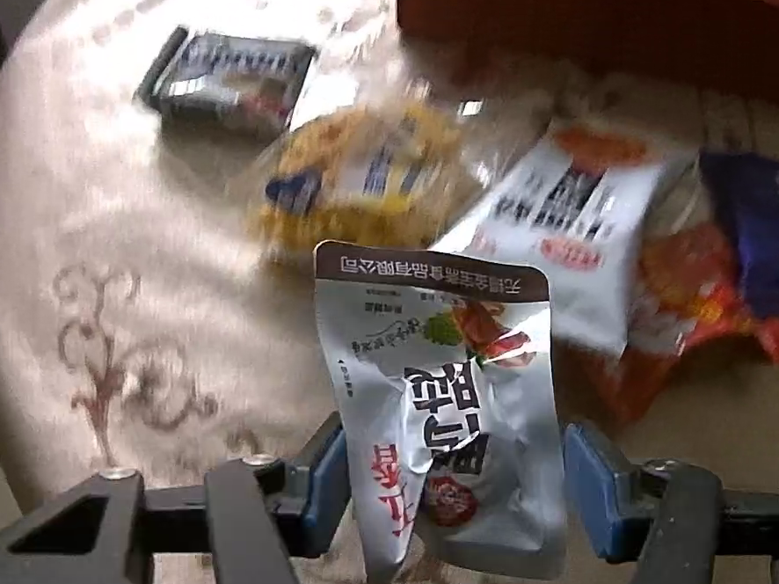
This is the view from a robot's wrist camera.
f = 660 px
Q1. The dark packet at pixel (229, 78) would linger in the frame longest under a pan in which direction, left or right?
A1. left

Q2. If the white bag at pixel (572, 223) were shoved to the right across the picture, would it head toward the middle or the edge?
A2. the edge

